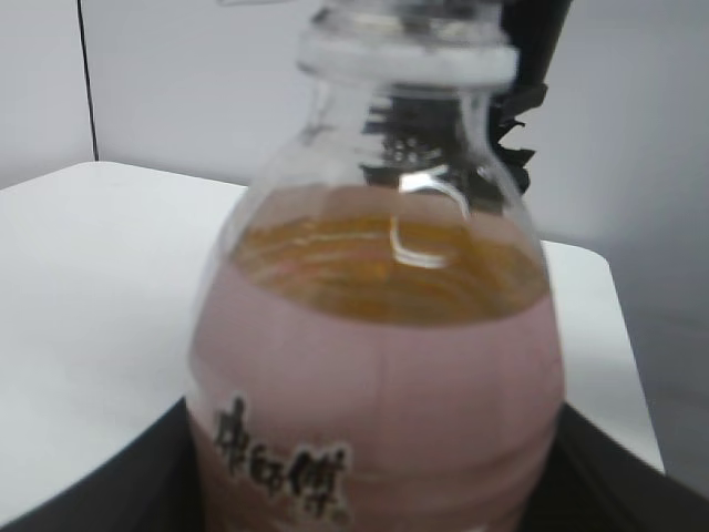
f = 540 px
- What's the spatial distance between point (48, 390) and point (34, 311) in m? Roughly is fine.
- approx. 0.09 meters
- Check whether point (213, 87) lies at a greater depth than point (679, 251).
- yes
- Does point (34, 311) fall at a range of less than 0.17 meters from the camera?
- no
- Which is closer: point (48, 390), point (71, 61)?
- point (48, 390)
